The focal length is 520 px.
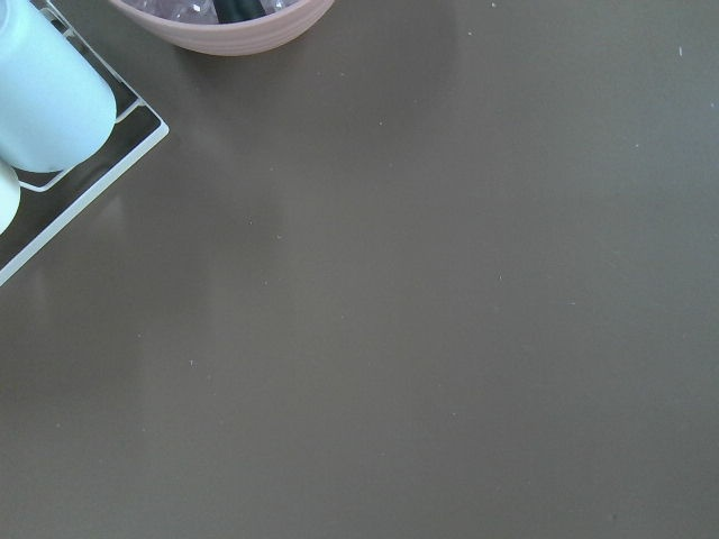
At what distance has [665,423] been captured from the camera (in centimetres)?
39.0

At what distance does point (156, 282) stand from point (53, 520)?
0.180m

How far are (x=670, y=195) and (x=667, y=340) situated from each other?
0.372 feet

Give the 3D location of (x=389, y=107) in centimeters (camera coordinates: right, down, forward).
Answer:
(2.3, -12.9, 40.8)

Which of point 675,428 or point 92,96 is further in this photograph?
point 675,428

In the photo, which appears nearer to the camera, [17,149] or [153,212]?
[17,149]

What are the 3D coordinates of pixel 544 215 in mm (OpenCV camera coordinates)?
(142, -44, 404)

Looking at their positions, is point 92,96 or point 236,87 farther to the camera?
point 236,87

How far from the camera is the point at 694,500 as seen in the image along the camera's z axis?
1.261 ft

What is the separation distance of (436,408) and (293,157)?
21.7 centimetres

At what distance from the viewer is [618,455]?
38.6 centimetres

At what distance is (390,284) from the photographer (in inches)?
15.47

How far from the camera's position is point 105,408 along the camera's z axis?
37.5cm

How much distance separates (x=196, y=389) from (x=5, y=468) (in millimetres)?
143

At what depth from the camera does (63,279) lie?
383 mm

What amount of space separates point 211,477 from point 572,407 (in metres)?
0.268

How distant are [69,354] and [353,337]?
206mm

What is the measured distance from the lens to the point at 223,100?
40.3 cm

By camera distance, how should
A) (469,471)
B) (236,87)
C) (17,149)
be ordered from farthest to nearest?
(236,87) > (469,471) > (17,149)

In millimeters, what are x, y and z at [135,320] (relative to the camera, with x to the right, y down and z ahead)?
(-164, 35, 382)

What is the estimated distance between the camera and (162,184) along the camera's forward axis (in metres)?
0.394

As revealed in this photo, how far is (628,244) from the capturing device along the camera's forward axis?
40.4 cm

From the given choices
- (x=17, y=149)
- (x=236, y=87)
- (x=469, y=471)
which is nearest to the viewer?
(x=17, y=149)
